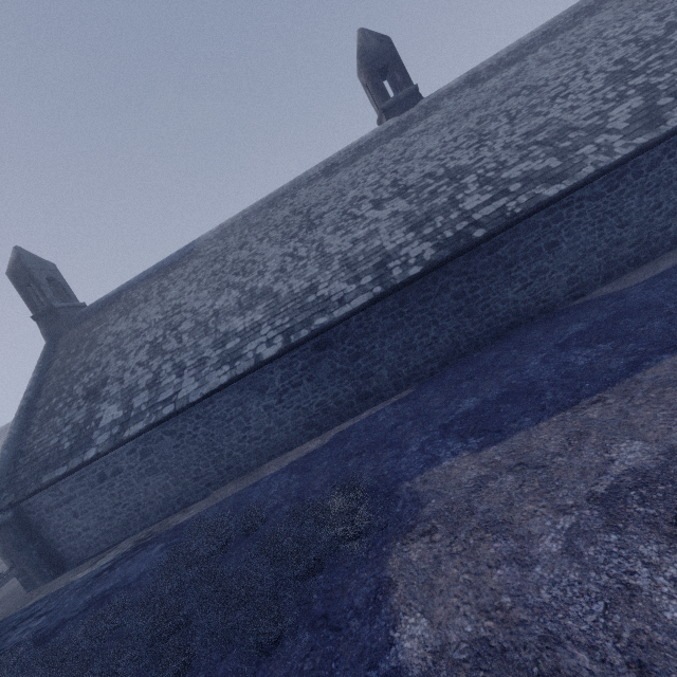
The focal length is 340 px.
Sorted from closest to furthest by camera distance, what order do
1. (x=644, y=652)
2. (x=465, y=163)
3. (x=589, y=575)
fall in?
(x=644, y=652) < (x=589, y=575) < (x=465, y=163)

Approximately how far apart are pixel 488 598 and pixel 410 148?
14.3 m

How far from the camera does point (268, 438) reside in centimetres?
1052

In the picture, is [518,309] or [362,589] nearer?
[362,589]

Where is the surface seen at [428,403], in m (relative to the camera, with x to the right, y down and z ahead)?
(2.25, 1.62, 8.42)

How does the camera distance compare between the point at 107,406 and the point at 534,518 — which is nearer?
the point at 534,518

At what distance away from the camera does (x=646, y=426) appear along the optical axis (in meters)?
4.34

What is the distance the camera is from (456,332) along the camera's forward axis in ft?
32.3

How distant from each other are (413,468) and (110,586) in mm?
8213

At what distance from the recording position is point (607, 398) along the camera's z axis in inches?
205

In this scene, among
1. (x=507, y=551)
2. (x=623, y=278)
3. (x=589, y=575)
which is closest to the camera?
(x=589, y=575)

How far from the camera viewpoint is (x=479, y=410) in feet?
22.4

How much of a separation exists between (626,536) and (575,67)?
50.9 ft

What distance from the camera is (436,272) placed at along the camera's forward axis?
9.63 meters

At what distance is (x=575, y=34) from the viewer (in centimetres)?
1325

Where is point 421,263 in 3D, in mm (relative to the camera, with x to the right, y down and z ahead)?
(2353, -2114, 9594)

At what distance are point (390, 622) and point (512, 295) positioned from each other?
336 inches

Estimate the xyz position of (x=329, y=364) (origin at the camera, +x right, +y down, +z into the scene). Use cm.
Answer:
(-27, 77, 1012)

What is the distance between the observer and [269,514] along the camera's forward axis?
6926 mm

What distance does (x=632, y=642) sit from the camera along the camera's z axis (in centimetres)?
258

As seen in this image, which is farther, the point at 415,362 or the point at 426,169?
the point at 426,169

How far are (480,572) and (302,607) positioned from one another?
2.43 m

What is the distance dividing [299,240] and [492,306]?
7.11m
